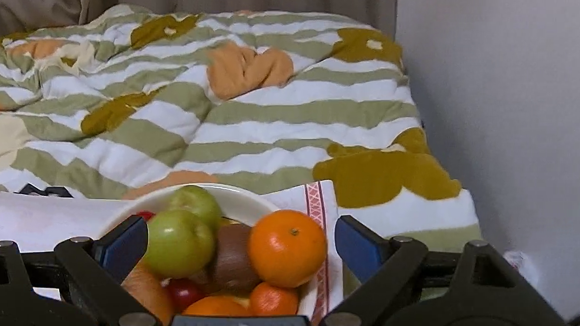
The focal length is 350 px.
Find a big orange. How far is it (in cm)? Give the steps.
Location: (287, 247)
Opposite edges: (259, 276), (312, 220)
Span in the image = √((312 − 259)² + (276 − 220)²) = 77 px
Real span ≈ 5.6 cm
Depth = focal length × real span / span in the image = 350 × 5.6 / 77 = 25.5 cm
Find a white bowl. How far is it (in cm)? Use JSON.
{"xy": [240, 205], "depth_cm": 32.2}
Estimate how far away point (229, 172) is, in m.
0.591
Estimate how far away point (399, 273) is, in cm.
7.3
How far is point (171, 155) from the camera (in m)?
0.682
